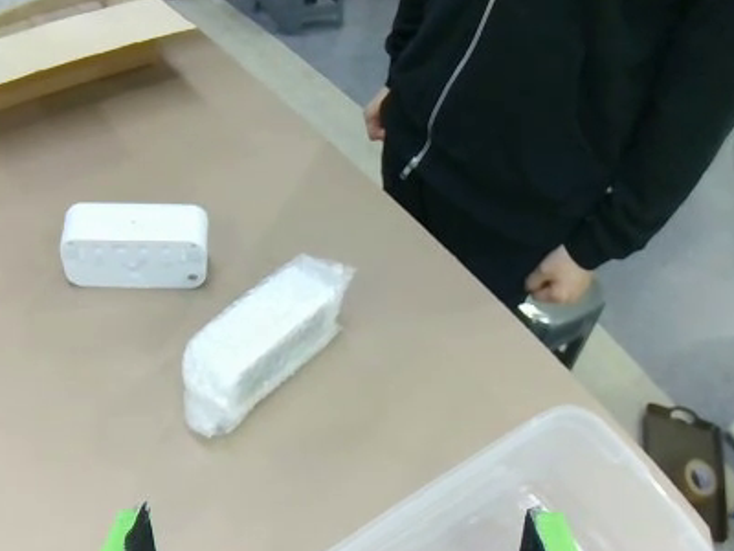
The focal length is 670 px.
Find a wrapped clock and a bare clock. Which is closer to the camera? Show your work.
Wrapped clock: at (259, 340), depth ≈ 51.4 cm
Bare clock: at (134, 243), depth ≈ 57.9 cm
Comparison: 51.4 < 57.9
Closer to the camera: wrapped clock
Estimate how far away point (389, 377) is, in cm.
60.3
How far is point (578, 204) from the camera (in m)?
0.755
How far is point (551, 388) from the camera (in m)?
0.617
